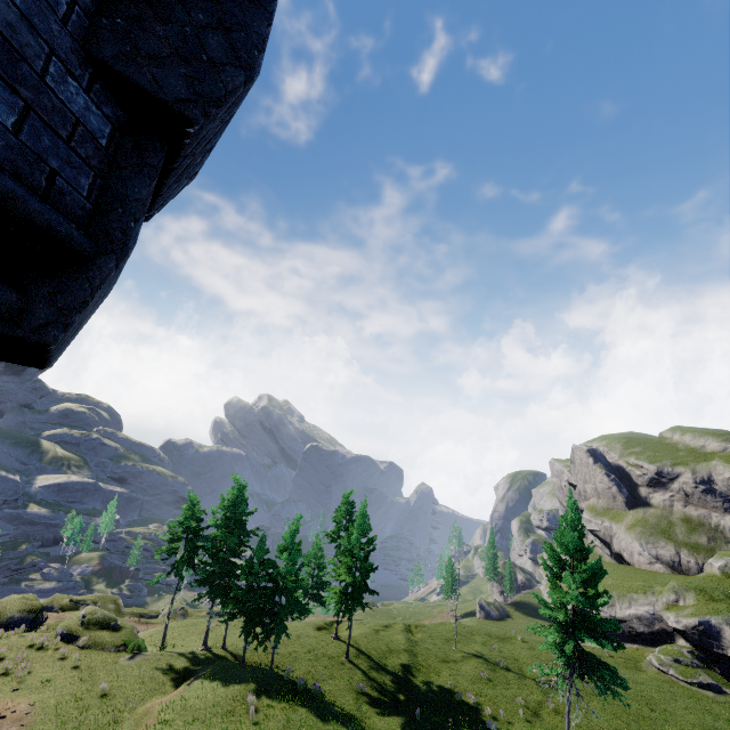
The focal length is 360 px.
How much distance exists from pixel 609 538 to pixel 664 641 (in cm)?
2511

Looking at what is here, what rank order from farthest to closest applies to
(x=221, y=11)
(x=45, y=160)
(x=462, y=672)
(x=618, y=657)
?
(x=618, y=657) > (x=462, y=672) > (x=221, y=11) > (x=45, y=160)

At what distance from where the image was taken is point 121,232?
193cm

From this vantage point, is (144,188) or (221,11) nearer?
(144,188)

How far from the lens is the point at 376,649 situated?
3438 centimetres

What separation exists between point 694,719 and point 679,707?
4.56 ft

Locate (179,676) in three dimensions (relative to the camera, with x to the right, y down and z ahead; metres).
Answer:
(-13.12, 22.07, 25.83)

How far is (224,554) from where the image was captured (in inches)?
1207

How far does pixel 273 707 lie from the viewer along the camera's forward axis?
2111 centimetres

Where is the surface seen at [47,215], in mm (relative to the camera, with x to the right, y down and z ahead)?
(-1367, -645, 1570)

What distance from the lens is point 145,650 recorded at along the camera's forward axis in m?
28.5

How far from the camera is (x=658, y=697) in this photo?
31656 mm

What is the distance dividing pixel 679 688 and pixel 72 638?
52.8 m

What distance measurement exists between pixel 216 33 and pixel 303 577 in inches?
1309

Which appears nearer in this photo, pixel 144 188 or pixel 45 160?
pixel 45 160

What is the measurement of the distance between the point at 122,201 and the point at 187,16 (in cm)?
114

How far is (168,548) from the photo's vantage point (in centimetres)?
3225

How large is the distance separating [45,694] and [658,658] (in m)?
53.0

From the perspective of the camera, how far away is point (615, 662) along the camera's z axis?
125 ft

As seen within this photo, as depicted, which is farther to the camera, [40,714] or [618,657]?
[618,657]

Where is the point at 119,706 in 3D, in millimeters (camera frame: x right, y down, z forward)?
(-15047, 20912, 22344)

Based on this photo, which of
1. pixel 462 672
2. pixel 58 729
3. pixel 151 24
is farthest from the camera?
pixel 462 672

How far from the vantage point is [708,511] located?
5684cm
